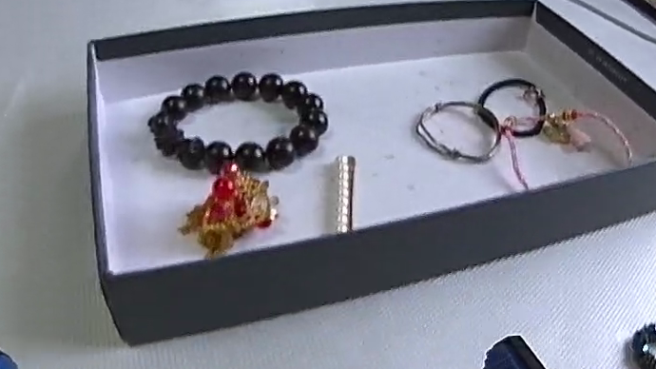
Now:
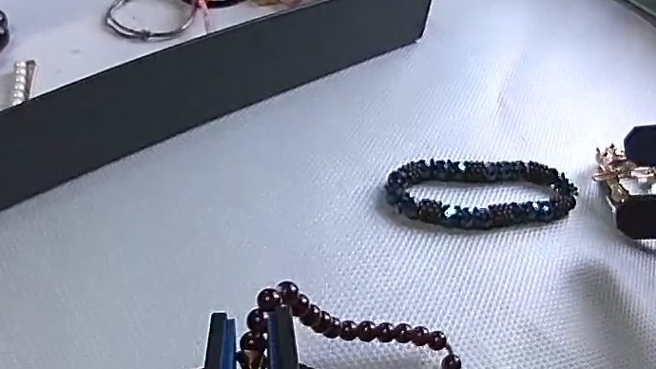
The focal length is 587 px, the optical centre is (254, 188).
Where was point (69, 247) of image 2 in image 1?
[392, 354]
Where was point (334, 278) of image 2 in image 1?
out of view
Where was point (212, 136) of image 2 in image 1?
[515, 271]
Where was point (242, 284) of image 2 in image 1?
out of view
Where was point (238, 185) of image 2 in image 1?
[536, 323]
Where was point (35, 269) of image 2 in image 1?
out of view
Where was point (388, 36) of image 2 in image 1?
out of view
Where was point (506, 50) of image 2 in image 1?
out of view
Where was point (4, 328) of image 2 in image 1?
out of view
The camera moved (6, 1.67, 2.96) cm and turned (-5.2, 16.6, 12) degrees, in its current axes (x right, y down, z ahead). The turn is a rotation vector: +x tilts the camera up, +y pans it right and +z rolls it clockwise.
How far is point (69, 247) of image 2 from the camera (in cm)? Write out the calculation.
In image 1: (392, 354)
Lens distortion: too large to triangulate
Depth ≈ 18.6 cm
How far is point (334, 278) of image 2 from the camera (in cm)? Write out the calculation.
In image 1: out of view, so can't triangulate
Depth ≈ 18.2 cm
